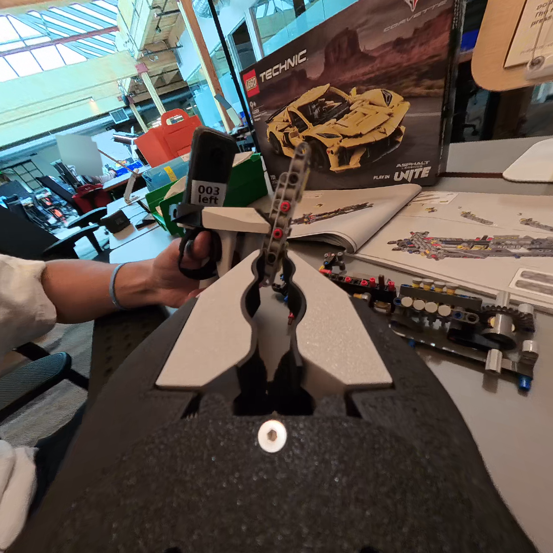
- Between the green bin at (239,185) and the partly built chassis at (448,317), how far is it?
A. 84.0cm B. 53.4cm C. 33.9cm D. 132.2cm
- B
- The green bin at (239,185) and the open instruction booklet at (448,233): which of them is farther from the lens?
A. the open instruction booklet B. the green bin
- B
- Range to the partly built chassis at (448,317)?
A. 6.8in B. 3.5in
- A
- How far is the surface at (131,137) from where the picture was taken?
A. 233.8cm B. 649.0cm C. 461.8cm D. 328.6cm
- D
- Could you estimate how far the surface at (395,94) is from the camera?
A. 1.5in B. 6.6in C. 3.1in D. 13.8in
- D
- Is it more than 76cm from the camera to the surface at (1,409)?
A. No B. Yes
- A
